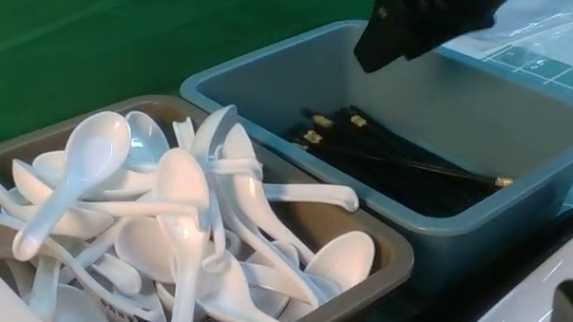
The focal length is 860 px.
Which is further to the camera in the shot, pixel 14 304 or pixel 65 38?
pixel 65 38

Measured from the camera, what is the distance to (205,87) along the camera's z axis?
2.462 ft

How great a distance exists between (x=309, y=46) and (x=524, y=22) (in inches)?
15.34

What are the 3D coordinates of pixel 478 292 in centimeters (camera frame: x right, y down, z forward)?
(14.0, 9.5, 63.0)

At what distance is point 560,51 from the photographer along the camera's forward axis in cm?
99.9

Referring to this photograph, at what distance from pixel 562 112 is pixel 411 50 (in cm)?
17.4

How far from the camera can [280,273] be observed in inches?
21.28

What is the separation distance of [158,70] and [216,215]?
0.755 ft

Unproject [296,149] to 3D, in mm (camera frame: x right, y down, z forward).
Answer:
(8, -9, 647)

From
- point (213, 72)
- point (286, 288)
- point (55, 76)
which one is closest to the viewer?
point (286, 288)

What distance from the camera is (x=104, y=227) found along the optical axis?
559 millimetres

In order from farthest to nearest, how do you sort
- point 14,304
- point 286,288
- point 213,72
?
point 213,72, point 286,288, point 14,304

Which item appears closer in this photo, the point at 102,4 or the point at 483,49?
the point at 102,4

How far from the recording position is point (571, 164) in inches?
24.72

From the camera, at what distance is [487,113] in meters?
0.760

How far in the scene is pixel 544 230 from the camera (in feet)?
2.235

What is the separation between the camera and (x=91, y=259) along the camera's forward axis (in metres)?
0.543

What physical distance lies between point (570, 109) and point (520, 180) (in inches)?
4.83

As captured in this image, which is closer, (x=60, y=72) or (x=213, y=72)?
(x=60, y=72)

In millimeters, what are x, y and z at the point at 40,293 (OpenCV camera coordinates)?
(-144, 78, 508)

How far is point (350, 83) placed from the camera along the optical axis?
0.865m

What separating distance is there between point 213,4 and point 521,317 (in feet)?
1.228

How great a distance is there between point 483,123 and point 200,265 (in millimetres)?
343
